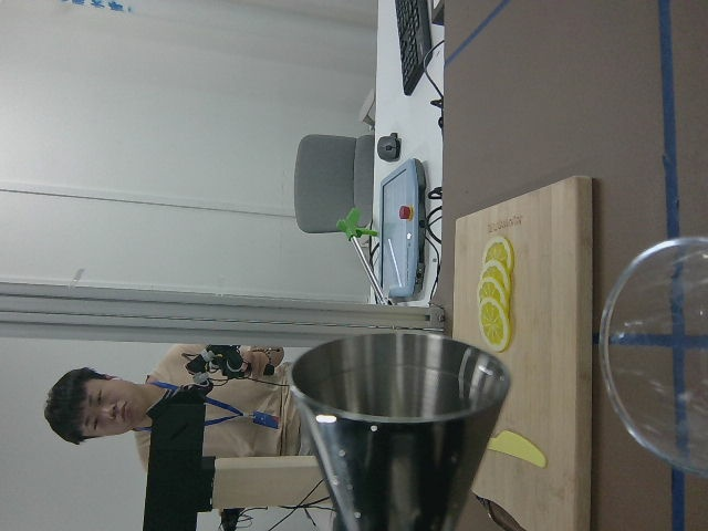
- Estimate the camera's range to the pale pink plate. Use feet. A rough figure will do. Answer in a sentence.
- I'd need a view that shows the pale pink plate, and this one doesn't.
- Who is nearer to the camera, the point at <393, 218> or the point at <332, 121>? Answer in a sentence.
- It looks like the point at <393, 218> is nearer.
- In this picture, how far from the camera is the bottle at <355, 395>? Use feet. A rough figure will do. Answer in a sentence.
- I can't see the bottle here.
